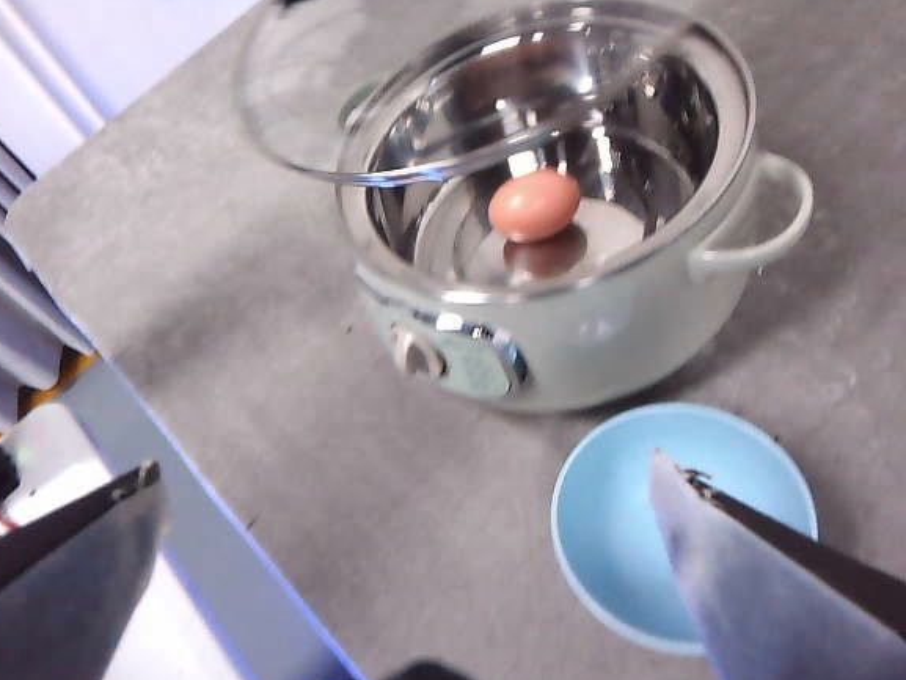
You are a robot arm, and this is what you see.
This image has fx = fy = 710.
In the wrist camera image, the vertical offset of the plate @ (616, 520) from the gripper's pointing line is 15.9 cm down.
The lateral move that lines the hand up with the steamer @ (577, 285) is 7.7 cm to the right.
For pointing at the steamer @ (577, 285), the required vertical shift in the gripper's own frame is down.
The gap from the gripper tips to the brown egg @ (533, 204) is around 32.7 cm.
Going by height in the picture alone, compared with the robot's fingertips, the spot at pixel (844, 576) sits lower.
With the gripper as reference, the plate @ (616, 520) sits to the right.
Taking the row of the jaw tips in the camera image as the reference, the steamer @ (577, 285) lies above it.
